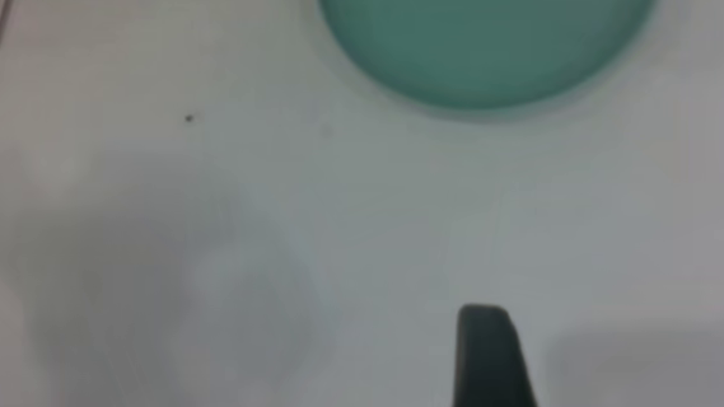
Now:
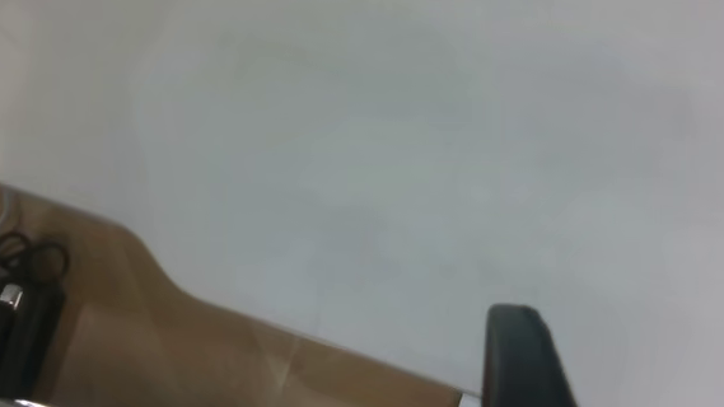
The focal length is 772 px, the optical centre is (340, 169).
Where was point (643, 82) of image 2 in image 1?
[709, 354]
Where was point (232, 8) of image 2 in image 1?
[258, 301]
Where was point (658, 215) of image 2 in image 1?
out of view
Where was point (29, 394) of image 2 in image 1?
out of view
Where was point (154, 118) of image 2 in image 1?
out of view
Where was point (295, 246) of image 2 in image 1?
out of view
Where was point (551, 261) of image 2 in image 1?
out of view
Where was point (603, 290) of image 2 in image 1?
out of view
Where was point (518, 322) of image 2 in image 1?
on the gripper
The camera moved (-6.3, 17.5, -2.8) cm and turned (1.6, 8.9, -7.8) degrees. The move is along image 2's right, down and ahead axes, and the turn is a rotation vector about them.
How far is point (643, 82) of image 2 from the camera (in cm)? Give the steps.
In image 1: (709, 354)
Lens distortion: small
Corrected for the turn = (709, 354) rotated by (-1.6, -8.9, 7.8) degrees = (546, 404)
Parallax in y = 404 - 82 = 322 px
Pixels from centre = 404 - 169 = 235 px
Depth = (focal length * move down - pixels from centre * move ahead) / parallax = (772 * 17.5 - 235 * (-2.8)) / 322 = (13510 - (-658)) / 322 = 14168 / 322 = 44.0 cm
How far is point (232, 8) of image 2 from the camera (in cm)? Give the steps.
In image 1: (258, 301)
Lens distortion: small
Corrected for the turn = (258, 301) rotated by (-1.6, -8.9, 7.8) degrees = (114, 307)
Parallax in y = 307 - 8 = 299 px
Pixels from centre = 307 - 169 = 138 px
Depth = (focal length * move down - pixels from centre * move ahead) / parallax = (772 * 17.5 - 138 * (-2.8)) / 299 = (13510 - (-386.4)) / 299 = 13896.4 / 299 = 46.5 cm
